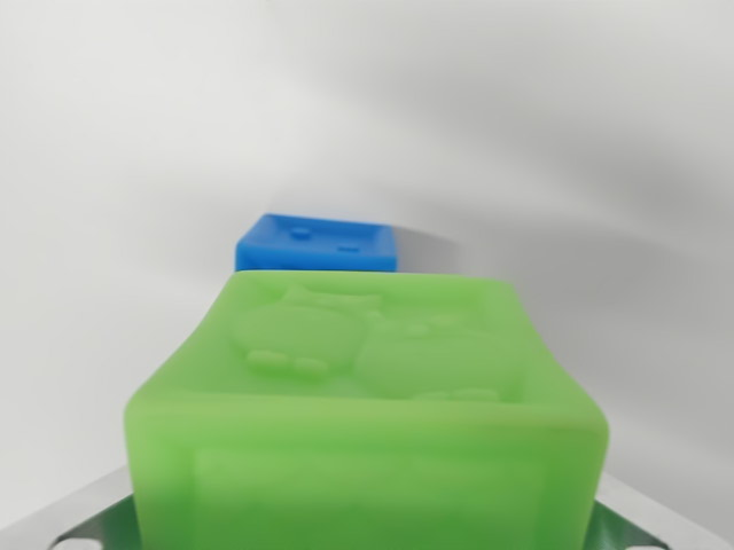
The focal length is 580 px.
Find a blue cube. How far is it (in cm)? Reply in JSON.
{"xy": [281, 241], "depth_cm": 20.5}
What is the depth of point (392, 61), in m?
0.222
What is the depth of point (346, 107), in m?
0.227
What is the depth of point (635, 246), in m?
0.243
